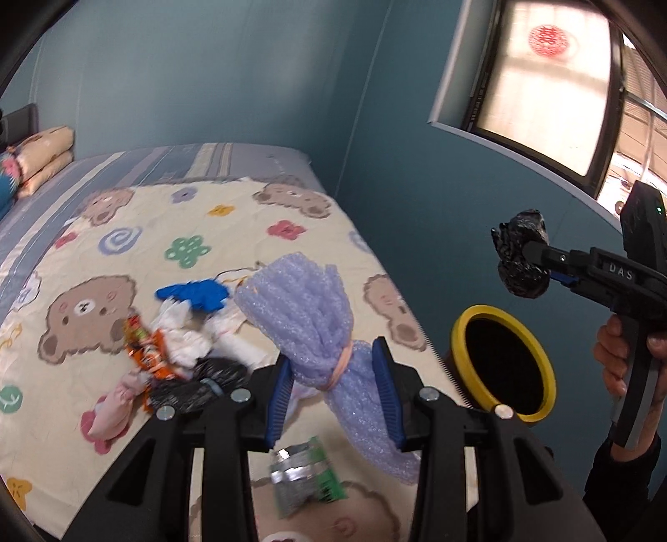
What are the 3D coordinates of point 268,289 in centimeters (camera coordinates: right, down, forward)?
(-2.7, 0.2, 10.6)

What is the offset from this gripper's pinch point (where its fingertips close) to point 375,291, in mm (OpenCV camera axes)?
(80, -20, 347)

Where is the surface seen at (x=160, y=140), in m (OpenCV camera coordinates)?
(-1.139, -0.940, 1.204)

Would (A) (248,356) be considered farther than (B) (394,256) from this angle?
No

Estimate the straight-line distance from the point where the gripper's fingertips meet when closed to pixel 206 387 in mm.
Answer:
193

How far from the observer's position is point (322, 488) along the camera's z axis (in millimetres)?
185

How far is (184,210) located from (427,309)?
88.8 cm

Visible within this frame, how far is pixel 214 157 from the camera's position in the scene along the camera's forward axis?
3.587 ft

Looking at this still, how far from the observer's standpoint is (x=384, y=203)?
48.77 inches

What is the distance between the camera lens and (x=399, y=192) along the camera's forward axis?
1116mm

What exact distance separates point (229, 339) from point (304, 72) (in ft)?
5.416

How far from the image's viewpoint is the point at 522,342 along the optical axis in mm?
451

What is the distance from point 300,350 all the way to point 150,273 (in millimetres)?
436

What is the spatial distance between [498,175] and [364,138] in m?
1.035

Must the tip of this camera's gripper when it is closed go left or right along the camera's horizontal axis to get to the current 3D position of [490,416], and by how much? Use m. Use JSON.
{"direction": "right", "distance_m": 0.050}

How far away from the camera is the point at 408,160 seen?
40.53 inches

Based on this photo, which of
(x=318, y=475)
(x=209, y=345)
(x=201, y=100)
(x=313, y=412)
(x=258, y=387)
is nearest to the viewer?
(x=258, y=387)

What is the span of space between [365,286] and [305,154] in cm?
143.0

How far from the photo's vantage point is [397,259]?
44.98 inches

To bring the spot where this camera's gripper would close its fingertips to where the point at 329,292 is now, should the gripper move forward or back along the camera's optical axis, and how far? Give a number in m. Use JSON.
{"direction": "back", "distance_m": 0.020}

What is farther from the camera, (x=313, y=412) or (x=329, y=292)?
(x=313, y=412)

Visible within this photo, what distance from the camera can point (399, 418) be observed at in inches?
2.73

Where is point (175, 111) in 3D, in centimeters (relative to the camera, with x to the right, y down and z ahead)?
(-100.2, -108.8, 111.9)

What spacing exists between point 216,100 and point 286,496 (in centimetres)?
180.1

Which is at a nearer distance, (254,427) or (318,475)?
(254,427)

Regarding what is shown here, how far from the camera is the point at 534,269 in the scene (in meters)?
0.169

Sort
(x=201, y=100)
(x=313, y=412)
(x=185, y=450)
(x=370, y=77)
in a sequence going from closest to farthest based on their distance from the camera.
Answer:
1. (x=185, y=450)
2. (x=313, y=412)
3. (x=201, y=100)
4. (x=370, y=77)
